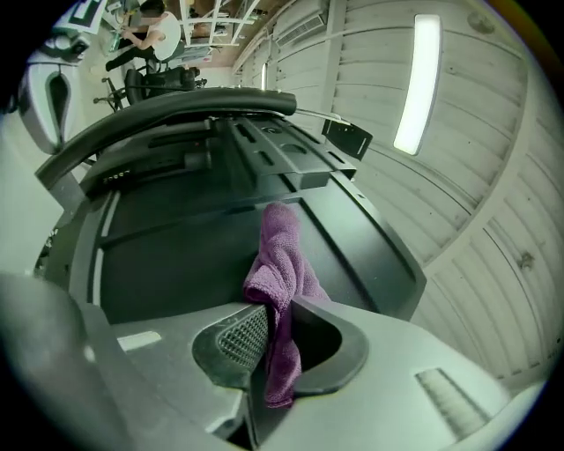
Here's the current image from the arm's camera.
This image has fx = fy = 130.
Please report the distance between the lens and the spot at x=285, y=252. Measure in centimeters. Answer in a sentence.
=> The range from the camera to the spot at x=285, y=252 is 11.5 cm.
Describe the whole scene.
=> A wide-angle view shows a pale gripper with a purple cloth between its fingers, in front of a large dark case-like object with a thick black bar. Behind it are a white panelled surface with a long bright light and, at the top, a cluttered area where a person appears to be sitting.
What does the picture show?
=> A gripper holds a purple cloth over a large dark plastic object in a room with a white panelled surface and a bright light.
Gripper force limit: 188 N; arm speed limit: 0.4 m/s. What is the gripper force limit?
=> The gripper force limit is 188 N.
Estimate the distance that separates the cloth at x=279, y=264 and the spot at x=285, y=252. Measure in centimeters. Answer in a sentence.
=> Measured in 3D, the distance from the cloth at x=279, y=264 to the spot at x=285, y=252 is 1.2 cm.
